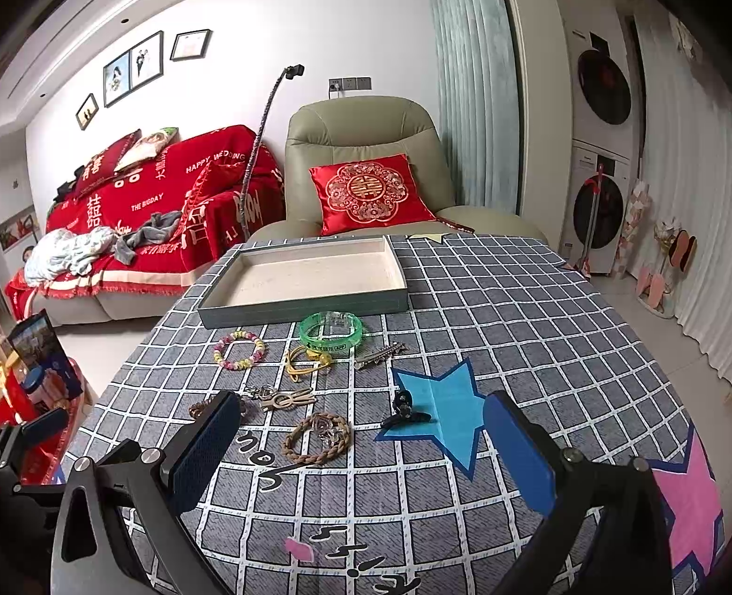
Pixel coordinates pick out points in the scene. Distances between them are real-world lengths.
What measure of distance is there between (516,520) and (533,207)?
1.243 m

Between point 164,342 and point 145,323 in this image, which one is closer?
point 164,342

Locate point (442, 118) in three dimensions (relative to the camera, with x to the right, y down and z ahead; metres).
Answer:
(0.460, -1.086, 1.454)

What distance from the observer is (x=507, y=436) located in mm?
82

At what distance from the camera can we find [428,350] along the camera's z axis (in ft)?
1.032

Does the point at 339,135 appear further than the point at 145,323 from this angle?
No

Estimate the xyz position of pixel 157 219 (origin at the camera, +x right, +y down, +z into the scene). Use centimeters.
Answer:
(-103.0, -40.1, 111.7)

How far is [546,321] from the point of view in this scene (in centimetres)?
34.2

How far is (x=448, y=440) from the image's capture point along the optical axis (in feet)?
0.709

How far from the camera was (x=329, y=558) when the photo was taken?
0.134 metres

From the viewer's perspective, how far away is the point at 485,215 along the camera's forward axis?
3.115ft

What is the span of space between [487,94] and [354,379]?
48.11 inches

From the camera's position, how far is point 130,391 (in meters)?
0.265

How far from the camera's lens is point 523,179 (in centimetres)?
101.6

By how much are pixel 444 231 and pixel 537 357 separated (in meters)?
0.664

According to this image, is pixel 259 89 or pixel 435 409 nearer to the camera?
pixel 435 409

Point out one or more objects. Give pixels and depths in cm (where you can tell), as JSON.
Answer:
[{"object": "beige hair clip", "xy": [285, 400], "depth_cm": 26.0}, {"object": "empty grey tray", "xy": [303, 307], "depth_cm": 36.3}, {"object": "green armchair", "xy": [362, 128], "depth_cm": 118.2}, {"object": "yellow cord", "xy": [303, 363]}, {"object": "beaded bracelet", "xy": [238, 366]}, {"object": "green bangle", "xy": [331, 345]}]

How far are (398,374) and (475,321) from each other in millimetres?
137
